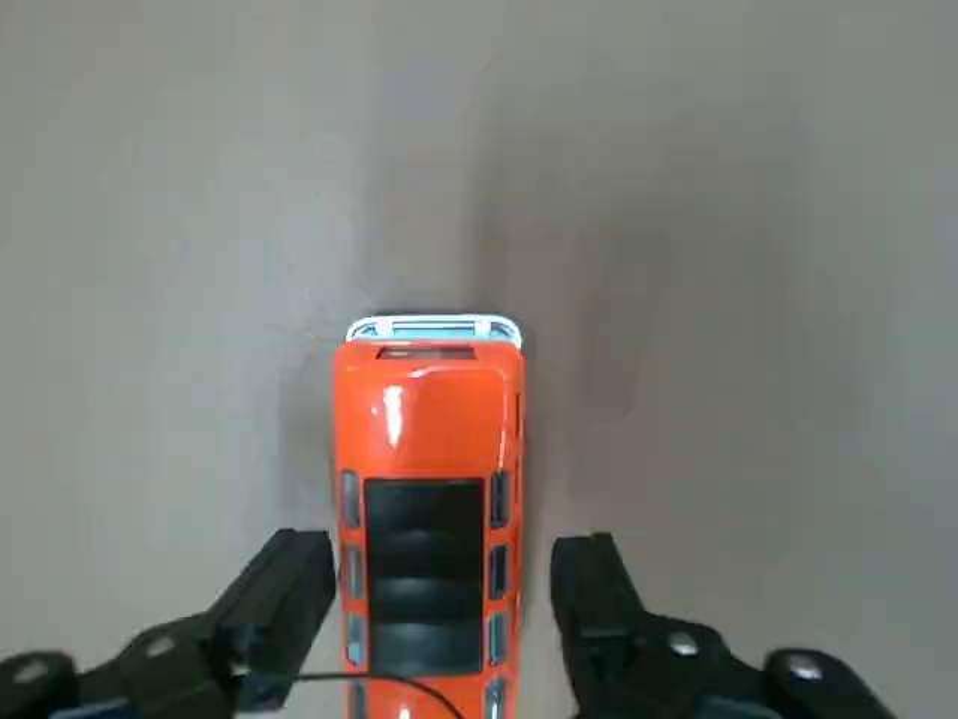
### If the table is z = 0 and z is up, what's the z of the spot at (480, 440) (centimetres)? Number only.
4.3

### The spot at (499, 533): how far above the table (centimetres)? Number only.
4.2

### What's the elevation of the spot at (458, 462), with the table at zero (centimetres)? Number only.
4.4

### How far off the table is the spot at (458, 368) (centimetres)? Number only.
4.1

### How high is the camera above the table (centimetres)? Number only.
17.6

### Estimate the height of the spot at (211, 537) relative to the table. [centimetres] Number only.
0.0

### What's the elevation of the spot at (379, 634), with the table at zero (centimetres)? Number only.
4.6

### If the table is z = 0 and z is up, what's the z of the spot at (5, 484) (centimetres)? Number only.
0.0

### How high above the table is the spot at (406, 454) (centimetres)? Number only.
4.5

